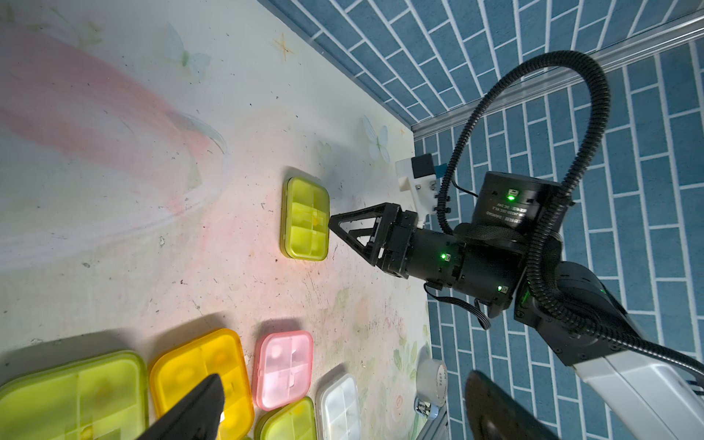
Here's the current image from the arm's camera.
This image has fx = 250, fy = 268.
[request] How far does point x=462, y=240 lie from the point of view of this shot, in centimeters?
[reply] Maybe 24.3 cm.
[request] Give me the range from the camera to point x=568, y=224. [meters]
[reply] Estimated at 0.548 m.
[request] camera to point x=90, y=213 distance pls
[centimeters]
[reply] 17.6 cm from the camera.
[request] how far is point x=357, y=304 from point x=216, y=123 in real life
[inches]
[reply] I get 12.4 in.
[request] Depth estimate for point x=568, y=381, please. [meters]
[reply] I'd say 0.549 m.
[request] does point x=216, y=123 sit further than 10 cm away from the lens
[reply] yep
